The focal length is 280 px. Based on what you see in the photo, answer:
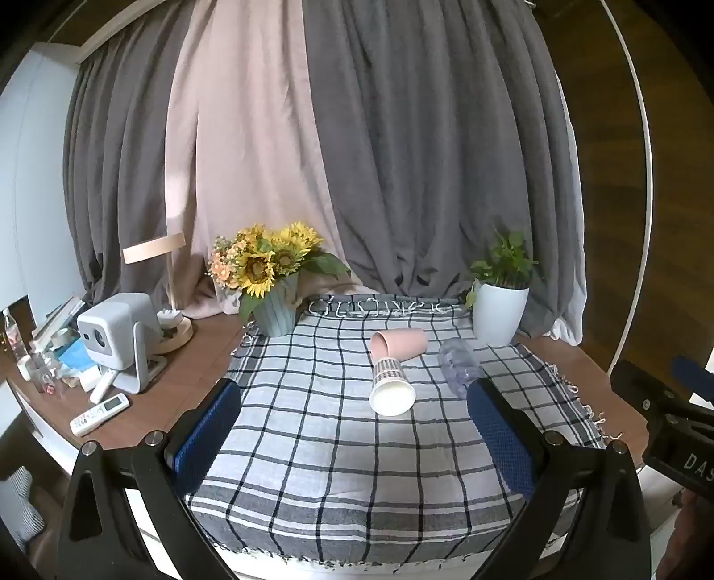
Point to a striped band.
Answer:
(387, 369)

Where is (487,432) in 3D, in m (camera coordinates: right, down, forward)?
(0.047, 0.046, 0.081)

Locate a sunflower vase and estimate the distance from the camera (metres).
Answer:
(276, 308), 0.638 metres

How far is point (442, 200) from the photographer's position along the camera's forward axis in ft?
2.00

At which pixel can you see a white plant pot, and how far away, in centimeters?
(499, 315), 57.0 centimeters

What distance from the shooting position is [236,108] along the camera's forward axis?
1.801ft

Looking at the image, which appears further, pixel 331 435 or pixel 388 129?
pixel 388 129

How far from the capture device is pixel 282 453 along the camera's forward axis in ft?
1.15

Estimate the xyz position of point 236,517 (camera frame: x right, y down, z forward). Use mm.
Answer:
(-145, 266, 240)

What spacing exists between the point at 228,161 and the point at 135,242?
1.381ft

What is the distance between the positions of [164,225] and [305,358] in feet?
2.10

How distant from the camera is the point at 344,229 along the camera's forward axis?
75.9 centimetres

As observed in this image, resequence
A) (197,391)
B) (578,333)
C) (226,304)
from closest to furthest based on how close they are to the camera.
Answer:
(197,391) < (578,333) < (226,304)

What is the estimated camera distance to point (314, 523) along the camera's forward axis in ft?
0.81

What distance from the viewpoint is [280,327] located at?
0.67 meters

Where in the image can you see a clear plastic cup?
(459, 364)

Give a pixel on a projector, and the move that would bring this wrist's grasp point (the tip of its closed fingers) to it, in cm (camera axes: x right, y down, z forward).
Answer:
(118,335), offset (-45.3, 2.7, 25.1)

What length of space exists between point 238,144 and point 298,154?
6.76 inches

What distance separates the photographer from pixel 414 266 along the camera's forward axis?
2.430ft

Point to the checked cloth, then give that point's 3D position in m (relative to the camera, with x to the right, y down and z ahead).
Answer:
[312,446], at (-0.061, 0.212, 0.364)

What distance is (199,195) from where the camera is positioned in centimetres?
65.0

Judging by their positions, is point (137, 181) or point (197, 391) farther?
point (137, 181)

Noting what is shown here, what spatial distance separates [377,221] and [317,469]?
572mm
